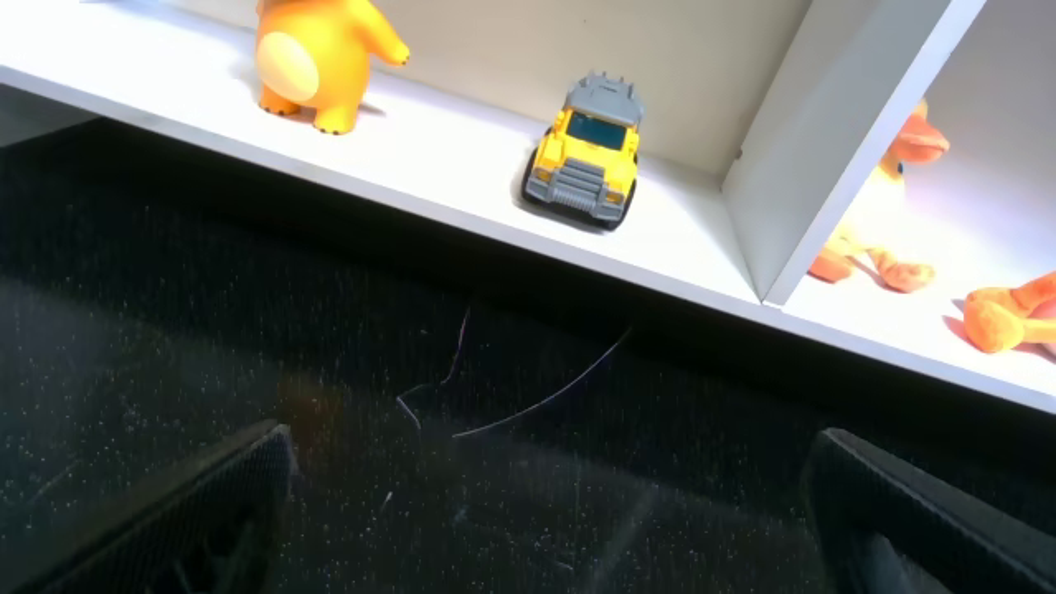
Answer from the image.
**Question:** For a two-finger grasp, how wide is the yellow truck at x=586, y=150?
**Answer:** It's about 0.054 m across.

